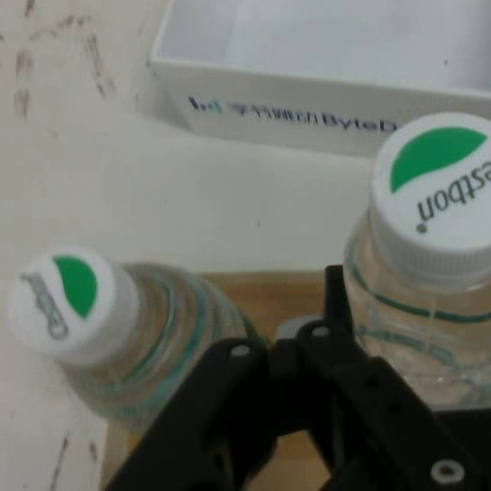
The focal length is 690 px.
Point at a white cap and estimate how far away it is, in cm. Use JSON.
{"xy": [74, 302], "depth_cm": 18.8}
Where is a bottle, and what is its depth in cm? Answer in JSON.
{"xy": [127, 330], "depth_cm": 19.8}
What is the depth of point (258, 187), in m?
0.410
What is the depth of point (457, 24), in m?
0.431
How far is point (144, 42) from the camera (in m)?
0.463
